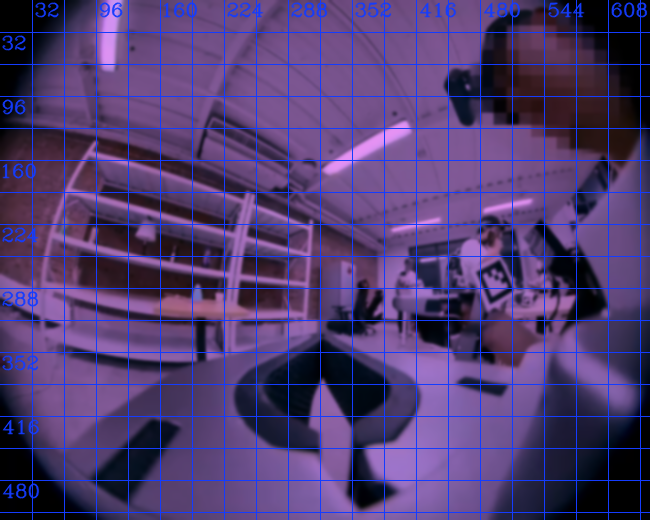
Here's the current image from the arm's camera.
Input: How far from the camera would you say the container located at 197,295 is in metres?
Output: 0.94
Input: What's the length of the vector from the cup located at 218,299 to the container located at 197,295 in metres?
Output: 0.18
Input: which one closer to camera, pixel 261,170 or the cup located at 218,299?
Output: cup located at 218,299
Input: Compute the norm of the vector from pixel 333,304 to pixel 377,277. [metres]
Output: 2.97
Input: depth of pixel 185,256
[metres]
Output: 1.53
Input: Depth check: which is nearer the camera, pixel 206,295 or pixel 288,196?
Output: pixel 206,295
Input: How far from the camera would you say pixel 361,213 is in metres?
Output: 3.62
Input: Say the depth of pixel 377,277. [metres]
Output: 5.16
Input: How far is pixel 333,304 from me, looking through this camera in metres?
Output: 2.72
